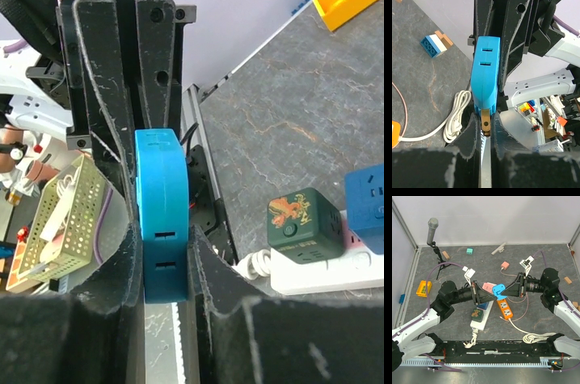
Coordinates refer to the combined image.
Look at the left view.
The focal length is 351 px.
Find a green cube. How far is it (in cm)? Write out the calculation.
Position in the image: (302, 225)
Endpoints: (267, 232), (340, 220)
Span in the image = √((340 − 267)² + (232 − 220)²) = 74 px
Real span ≈ 7.5 cm
Distance from the camera = focal length × real span ÷ span in the image = 351 × 7.5 ÷ 74 = 35.6 cm
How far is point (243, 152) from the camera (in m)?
0.581
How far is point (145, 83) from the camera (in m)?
0.188
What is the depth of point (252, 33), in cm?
74.5
